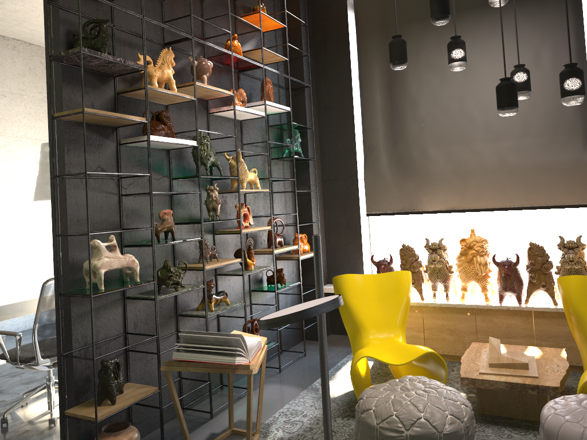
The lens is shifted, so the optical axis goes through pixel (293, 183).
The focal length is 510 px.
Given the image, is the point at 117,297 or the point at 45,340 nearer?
the point at 45,340

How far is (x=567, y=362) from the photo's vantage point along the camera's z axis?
3.43 meters

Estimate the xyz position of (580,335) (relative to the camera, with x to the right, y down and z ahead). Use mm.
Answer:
(1925, 1021, 3401)

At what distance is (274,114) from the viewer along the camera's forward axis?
5.08m

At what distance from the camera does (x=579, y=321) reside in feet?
11.1

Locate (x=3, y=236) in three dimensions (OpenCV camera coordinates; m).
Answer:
(-1.53, 0.28, 2.68)

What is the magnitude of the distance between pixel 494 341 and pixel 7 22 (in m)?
3.71

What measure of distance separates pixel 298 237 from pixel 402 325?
1.37 metres

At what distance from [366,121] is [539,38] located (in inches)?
71.9

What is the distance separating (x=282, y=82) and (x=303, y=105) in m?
0.33

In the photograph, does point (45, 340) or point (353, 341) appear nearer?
point (45, 340)

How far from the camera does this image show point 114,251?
9.95 feet

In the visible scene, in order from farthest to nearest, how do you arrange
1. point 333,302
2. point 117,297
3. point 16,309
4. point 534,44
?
point 534,44, point 117,297, point 16,309, point 333,302

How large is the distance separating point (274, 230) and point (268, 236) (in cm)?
37

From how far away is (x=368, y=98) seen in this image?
550 centimetres

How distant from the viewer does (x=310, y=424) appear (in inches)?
134

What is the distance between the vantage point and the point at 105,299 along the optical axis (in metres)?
3.16

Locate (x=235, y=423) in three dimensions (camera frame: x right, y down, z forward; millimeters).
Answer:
(-397, 1656, 3492)

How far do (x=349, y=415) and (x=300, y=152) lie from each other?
8.77 ft

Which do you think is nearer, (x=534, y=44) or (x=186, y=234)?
(x=186, y=234)

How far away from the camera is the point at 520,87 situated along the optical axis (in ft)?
11.1

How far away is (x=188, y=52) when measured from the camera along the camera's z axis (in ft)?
13.3

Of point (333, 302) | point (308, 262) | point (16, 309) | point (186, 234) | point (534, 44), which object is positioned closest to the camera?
point (333, 302)
